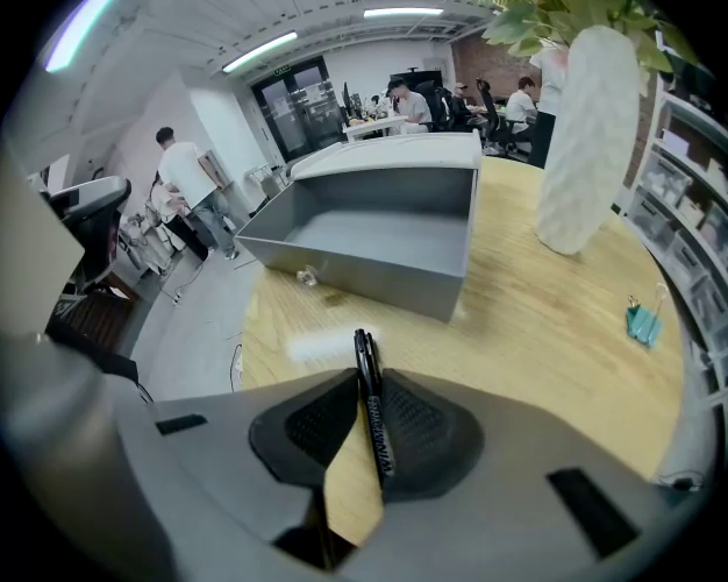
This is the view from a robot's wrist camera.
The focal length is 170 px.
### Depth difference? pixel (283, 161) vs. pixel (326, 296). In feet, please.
11.8 feet

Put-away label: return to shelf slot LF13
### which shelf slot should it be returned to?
Slot LF13

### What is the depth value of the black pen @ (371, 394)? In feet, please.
0.3 feet

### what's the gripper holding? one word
Pen

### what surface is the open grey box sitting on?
It's on a light wooden table with a rounded edge.

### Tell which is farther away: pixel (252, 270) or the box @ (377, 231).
pixel (252, 270)

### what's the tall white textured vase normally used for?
It's used to hold flowers or plants.

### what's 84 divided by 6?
It's 14

